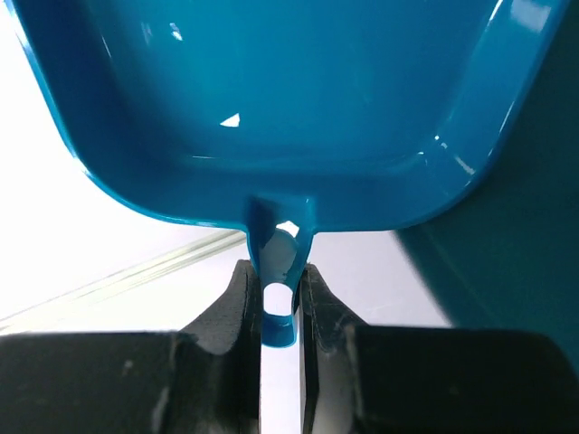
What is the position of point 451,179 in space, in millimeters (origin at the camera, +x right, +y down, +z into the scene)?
(45, -11, 99)

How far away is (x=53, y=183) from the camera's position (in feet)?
1.636

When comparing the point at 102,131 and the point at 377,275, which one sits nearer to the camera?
the point at 102,131

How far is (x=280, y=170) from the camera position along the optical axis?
0.118 meters

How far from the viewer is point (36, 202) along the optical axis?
513 mm

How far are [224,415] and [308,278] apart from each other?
5.4cm

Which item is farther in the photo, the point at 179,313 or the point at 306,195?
the point at 179,313

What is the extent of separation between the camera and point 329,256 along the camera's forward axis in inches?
25.47

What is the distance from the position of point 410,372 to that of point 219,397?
37mm

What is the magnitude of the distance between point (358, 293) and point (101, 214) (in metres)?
0.442

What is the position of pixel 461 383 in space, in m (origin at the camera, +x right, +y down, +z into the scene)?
(0.015, 0.015, 0.031)

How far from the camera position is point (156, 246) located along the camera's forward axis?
66.2 cm

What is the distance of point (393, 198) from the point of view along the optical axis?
4.16 inches

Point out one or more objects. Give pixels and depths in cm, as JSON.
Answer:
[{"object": "teal dustpan", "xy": [271, 90], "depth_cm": 10.9}]

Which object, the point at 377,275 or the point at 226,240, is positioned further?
the point at 226,240

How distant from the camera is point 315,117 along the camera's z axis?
0.368ft

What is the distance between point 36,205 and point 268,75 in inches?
21.68

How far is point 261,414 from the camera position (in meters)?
0.548
